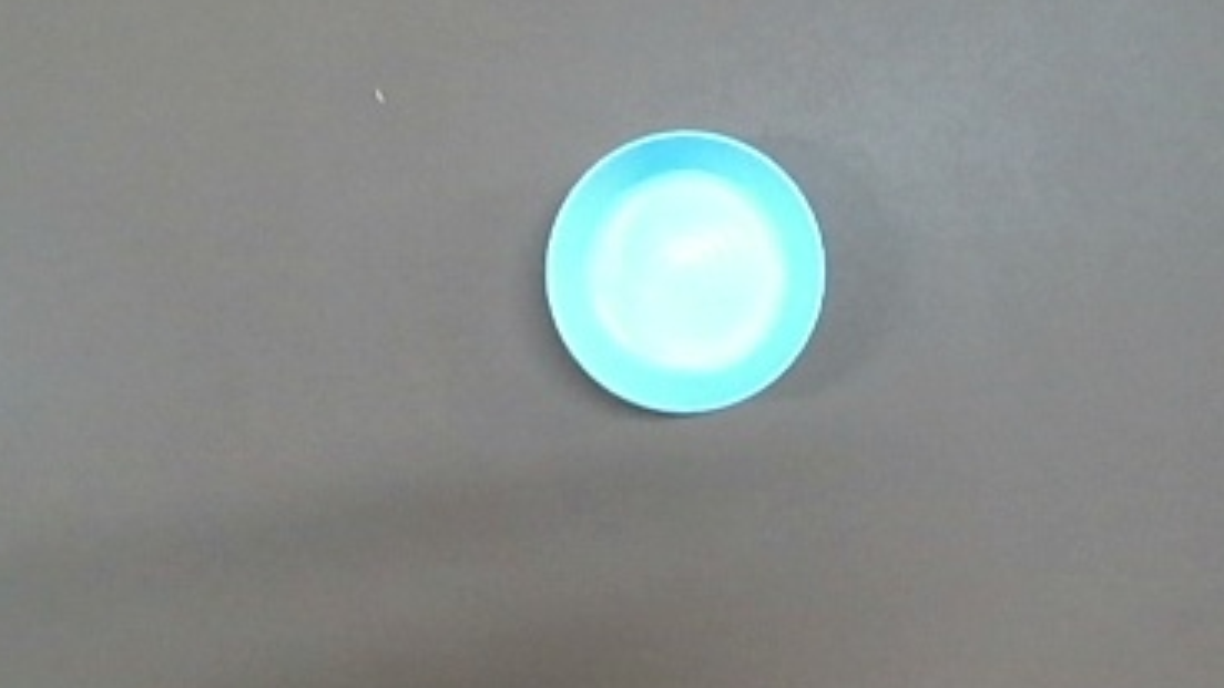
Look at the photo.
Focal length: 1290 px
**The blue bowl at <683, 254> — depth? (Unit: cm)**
59.2 centimetres.

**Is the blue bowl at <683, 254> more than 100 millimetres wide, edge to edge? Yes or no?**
Yes.

